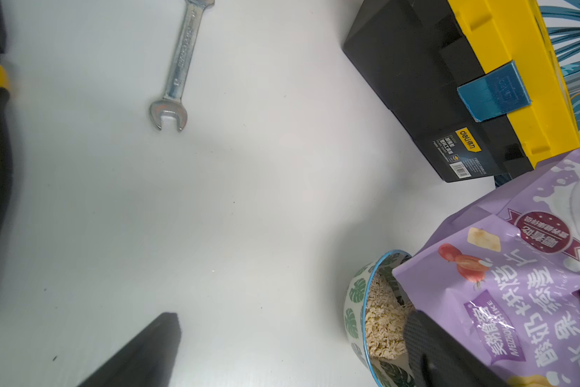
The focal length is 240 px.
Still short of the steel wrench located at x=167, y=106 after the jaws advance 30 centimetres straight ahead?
Nope
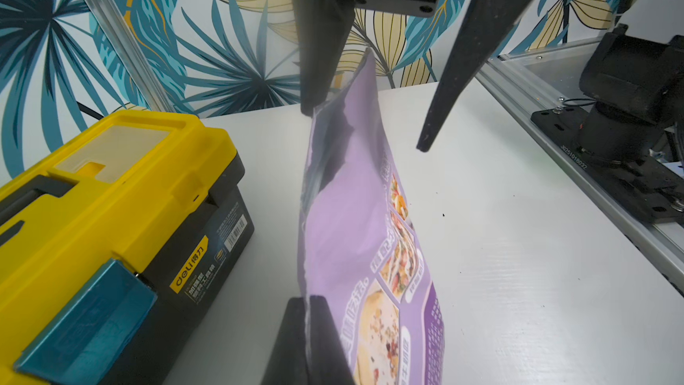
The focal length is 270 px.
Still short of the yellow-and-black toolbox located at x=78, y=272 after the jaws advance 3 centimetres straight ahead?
Yep
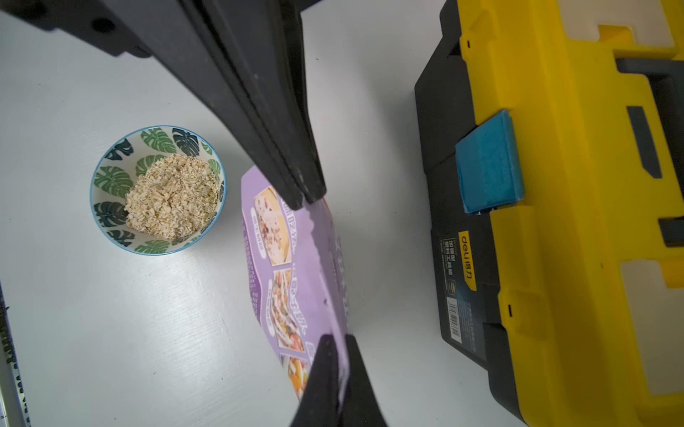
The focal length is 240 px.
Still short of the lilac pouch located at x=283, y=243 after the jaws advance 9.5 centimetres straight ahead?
Nope
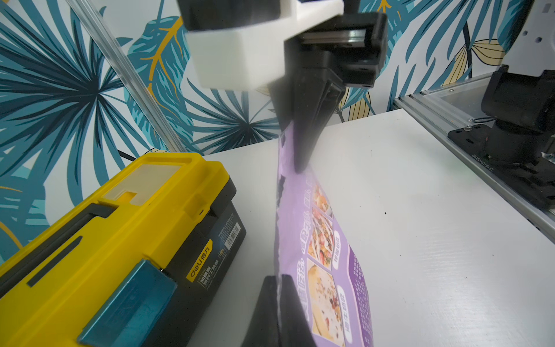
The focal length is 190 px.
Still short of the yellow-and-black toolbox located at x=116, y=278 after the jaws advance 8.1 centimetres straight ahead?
Nope
